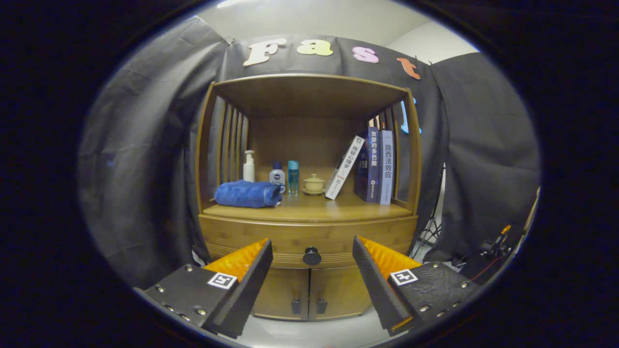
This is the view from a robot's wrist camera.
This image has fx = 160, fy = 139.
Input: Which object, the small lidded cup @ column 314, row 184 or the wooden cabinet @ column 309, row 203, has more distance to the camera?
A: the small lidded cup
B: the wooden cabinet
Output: A: the small lidded cup
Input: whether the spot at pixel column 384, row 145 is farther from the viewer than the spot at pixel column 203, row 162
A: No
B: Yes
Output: B: Yes
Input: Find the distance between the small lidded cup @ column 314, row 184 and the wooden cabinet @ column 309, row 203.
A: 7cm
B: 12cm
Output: B: 12cm
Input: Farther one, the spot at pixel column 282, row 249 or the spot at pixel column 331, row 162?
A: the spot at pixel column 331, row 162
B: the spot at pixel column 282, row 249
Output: A: the spot at pixel column 331, row 162
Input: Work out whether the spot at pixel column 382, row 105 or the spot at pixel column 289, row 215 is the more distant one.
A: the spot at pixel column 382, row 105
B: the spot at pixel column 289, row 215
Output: A: the spot at pixel column 382, row 105
